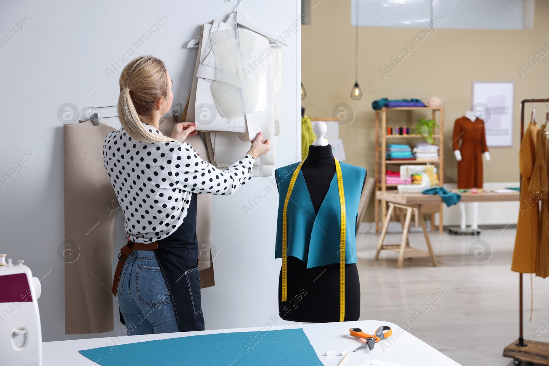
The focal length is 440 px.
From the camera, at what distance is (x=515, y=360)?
2631 millimetres

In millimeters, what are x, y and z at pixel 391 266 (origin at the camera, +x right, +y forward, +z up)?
(1330, 4941, -950)

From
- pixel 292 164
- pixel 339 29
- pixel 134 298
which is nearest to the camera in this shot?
pixel 134 298

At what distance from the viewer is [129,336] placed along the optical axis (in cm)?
121

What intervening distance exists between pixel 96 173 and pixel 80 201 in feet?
0.50

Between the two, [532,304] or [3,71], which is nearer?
[3,71]

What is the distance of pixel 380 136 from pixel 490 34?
2.48m

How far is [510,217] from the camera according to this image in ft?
23.9

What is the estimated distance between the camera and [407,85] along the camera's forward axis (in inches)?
278

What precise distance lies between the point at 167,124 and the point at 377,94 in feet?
17.9

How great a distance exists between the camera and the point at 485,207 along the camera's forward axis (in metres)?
7.19

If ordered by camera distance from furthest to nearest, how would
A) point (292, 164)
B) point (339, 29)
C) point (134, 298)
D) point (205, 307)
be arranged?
1. point (339, 29)
2. point (205, 307)
3. point (292, 164)
4. point (134, 298)

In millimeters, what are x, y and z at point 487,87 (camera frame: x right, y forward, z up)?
(3530, 7207, 1579)

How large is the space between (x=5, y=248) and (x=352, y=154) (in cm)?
568

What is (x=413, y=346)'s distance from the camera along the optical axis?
1131 mm

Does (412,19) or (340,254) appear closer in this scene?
(340,254)

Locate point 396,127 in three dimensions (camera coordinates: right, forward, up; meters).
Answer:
(1.94, 6.92, 0.89)

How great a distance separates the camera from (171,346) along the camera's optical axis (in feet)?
3.74

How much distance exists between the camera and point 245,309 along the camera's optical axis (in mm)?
2283

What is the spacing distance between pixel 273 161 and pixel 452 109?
5905 mm

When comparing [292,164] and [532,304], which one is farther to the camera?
[532,304]

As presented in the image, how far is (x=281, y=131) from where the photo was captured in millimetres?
2283

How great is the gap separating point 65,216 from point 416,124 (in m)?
6.08
